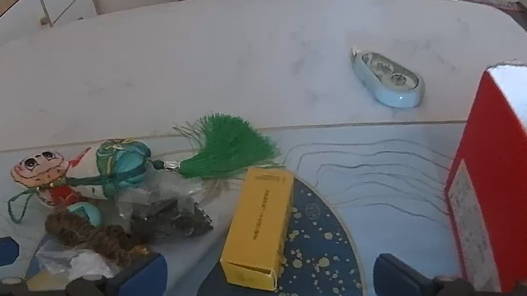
What is the true length of the yellow box @ (258, 228), not its size in pixels? Reply in plain English. Around 3.0 inches, longest side.
Tell me if the yellow box @ (258, 228) would slide into a 0.53 inches opening without touching the sides. Return a boolean. False
what is distance between the tabletop @ (231, 41) and the red carton @ (506, 191)
Reply in plain English. approx 13.8 inches
camera to the tabletop @ (231, 41) distance pls
Reply in plain English. I'd say 16.6 inches.
What's the camera depth reading for the yellow box @ (258, 228)? Reply in plain English. That's 8.5 inches.
